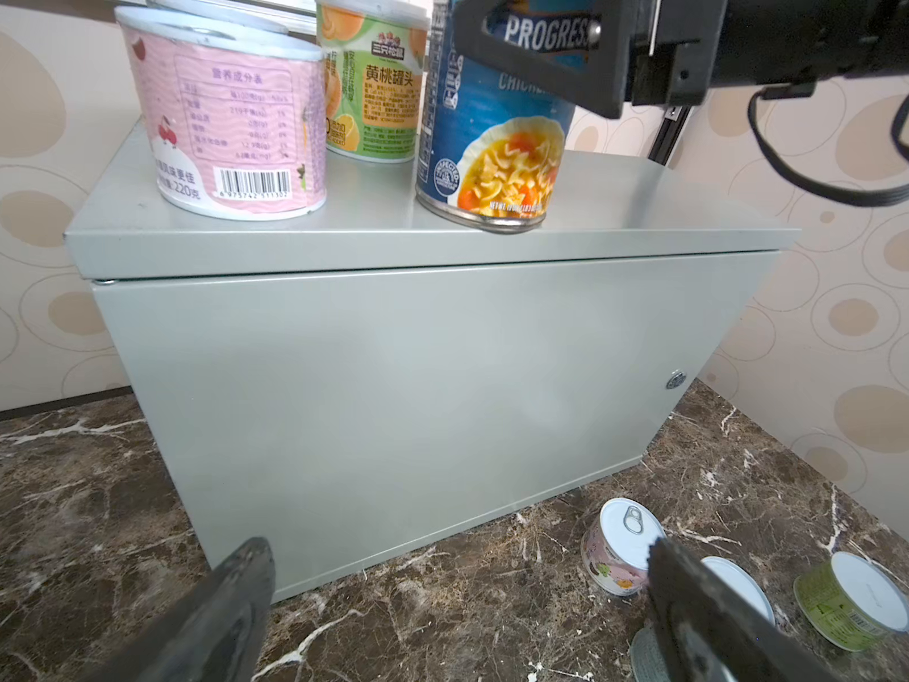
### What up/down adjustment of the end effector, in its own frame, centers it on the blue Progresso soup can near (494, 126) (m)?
0.092 m up.

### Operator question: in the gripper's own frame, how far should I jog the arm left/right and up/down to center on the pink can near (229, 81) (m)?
0.084 m left, then 0.105 m up.

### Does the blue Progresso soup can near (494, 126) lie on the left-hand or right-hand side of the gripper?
Right.

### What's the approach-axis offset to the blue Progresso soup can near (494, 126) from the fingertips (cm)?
14.8 cm.

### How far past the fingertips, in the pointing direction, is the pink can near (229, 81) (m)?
0.106 m.

